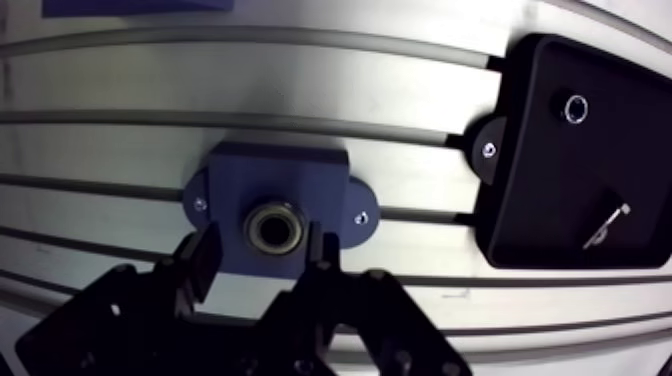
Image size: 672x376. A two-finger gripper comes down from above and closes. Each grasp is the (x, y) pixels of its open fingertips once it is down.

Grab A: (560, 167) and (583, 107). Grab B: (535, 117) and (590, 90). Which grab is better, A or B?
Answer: B

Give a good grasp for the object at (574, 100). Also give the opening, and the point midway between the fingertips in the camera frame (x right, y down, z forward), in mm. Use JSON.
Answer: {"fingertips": [[553, 136], [573, 73]], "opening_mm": 43, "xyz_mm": [143, -57, 199]}

